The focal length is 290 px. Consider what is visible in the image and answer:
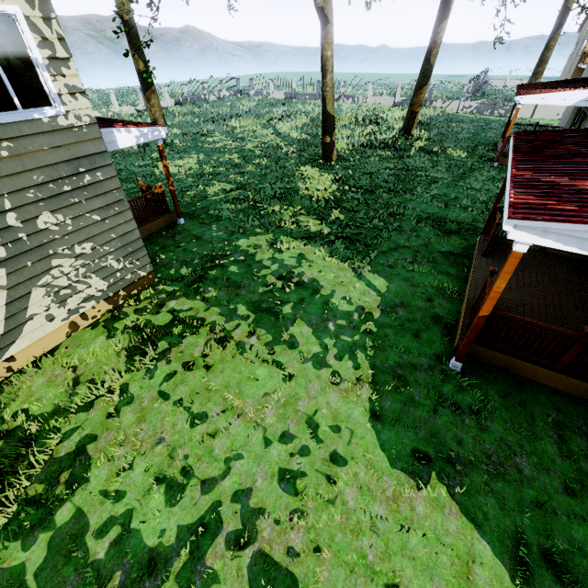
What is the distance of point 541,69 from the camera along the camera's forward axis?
3092 centimetres

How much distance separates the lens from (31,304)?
580 centimetres

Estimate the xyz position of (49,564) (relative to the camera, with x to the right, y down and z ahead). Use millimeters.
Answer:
(-3068, 3390, 3684)

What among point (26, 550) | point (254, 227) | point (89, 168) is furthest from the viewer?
point (254, 227)

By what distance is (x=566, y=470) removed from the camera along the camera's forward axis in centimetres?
441

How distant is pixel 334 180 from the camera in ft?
46.9

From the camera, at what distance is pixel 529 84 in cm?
1678

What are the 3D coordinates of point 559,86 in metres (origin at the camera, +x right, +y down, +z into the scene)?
(12.99, -10.12, 14.36)

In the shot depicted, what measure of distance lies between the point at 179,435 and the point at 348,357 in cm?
343

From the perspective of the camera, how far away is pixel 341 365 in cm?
596

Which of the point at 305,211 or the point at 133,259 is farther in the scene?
the point at 305,211

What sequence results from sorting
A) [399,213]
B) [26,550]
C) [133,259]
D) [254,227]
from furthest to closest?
[399,213], [254,227], [133,259], [26,550]

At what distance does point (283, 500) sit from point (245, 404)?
5.38 feet

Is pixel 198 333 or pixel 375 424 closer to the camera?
pixel 375 424

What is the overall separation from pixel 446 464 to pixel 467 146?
2104 centimetres

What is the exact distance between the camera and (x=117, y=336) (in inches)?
260

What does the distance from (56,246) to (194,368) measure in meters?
3.66

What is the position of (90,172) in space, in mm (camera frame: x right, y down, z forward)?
(-4126, -2468, 5961)

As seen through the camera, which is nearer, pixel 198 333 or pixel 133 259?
pixel 198 333

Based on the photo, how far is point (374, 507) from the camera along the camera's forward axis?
13.5ft

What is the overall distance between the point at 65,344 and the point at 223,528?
5009 mm

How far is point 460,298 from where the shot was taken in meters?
7.52

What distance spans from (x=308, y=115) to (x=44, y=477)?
99.3 feet
